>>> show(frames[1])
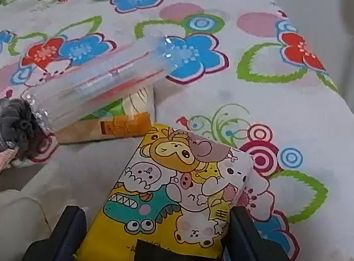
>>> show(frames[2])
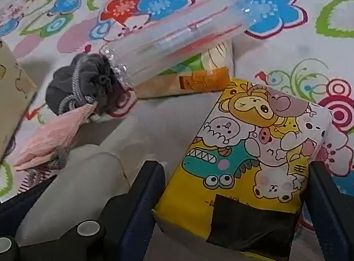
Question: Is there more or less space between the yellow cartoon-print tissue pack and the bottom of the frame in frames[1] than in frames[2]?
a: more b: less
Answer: b

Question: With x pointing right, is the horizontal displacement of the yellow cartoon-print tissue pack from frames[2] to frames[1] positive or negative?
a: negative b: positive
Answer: a

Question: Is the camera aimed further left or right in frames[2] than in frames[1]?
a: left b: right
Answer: a

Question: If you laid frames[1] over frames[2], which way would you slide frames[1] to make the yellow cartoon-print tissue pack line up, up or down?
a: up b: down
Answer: a

